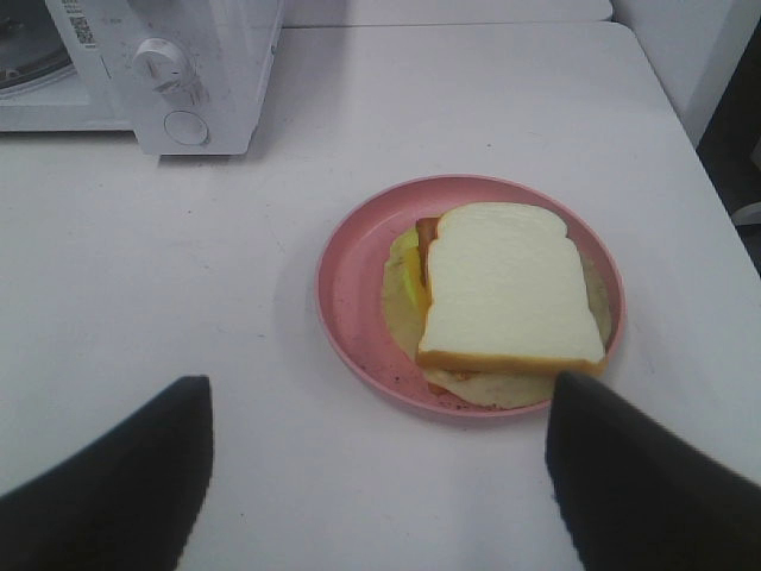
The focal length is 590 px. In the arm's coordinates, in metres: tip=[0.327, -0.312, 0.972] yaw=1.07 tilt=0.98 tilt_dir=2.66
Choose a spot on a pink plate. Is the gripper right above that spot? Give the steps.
Pink plate: at (356, 313)
Spot straight below the gripper: below the image
Error right in the image ≈ -0.016 m
Error up in the image ≈ 0.176 m
Image right, in the arm's axes = (cos(yaw), sin(yaw)) = (cos(1.07), sin(1.07)) = (0.480, 0.877)
Image up, in the arm's axes = (-sin(yaw), cos(yaw)) = (-0.877, 0.480)
Move = error right * image right + error up * image up = -0.016 * (0.480, 0.877) + 0.176 * (-0.877, 0.480) = (-0.162, 0.070) m
Target = tip + move = (0.327, -0.312) + (-0.162, 0.070) = (0.165, -0.242) m
Length of the move = sqrt((-0.162)^2 + 0.070^2) = 0.176 m
Lined up (within 0.02 m)? 0.176 >= 0.02, so no
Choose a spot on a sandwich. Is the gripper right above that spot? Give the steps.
Sandwich: at (504, 299)
Spot straight below the gripper: below the image
Error right in the image ≈ 0.080 m
Error up in the image ≈ 0.154 m
Image right, in the arm's axes = (cos(yaw), sin(yaw)) = (cos(1.07), sin(1.07)) = (0.480, 0.877)
Image up, in the arm's axes = (-sin(yaw), cos(yaw)) = (-0.877, 0.480)
Move = error right * image right + error up * image up = 0.080 * (0.480, 0.877) + 0.154 * (-0.877, 0.480) = (-0.097, 0.144) m
Target = tip + move = (0.327, -0.312) + (-0.097, 0.144) = (0.230, -0.168) m
Length of the move = sqrt((-0.097)^2 + 0.144^2) = 0.174 m
Lined up (within 0.02 m)? 0.174 >= 0.02, so no
